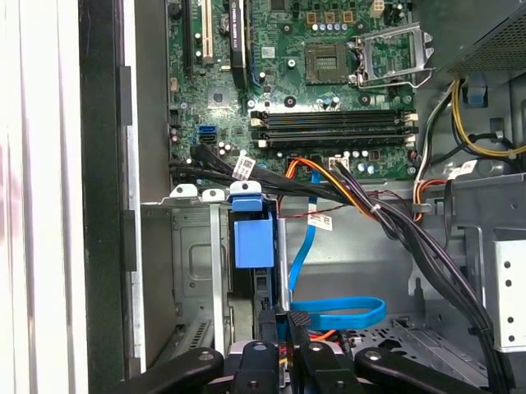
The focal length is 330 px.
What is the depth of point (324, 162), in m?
0.313
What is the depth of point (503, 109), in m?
0.340
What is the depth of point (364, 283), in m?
0.342
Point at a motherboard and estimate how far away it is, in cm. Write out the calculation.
Pixel: (278, 81)
Opposite edges: (169, 89), (412, 89)
Size in pixels = 412 - 169 = 243 px
Real size ≈ 24.5 cm
Depth = focal length * real size / size in pixels = 330 * 24.5 / 243 = 33.3 cm
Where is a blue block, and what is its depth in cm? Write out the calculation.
Pixel: (252, 234)
Opposite edges: (253, 220), (255, 267)
Size in pixels = sqrt((255 - 253)^2 + (267 - 220)^2) = 47 px
Real size ≈ 2.6 cm
Depth = focal length * real size / size in pixels = 330 * 2.6 / 47 = 18.3 cm
